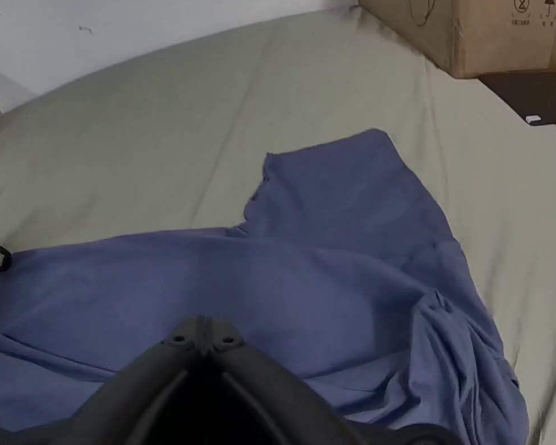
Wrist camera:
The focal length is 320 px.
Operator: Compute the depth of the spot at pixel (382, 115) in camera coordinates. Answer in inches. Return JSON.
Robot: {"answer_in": 17.4}
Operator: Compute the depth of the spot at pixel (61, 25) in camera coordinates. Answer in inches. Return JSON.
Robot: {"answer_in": 31.2}
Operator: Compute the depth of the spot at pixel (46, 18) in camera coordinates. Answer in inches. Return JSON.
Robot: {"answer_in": 29.9}
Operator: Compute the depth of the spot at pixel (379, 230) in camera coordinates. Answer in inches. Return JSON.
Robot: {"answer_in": 12.0}
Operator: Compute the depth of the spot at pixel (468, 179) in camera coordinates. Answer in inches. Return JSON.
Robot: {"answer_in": 13.3}
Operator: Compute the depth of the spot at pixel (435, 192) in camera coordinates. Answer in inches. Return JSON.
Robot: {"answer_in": 13.2}
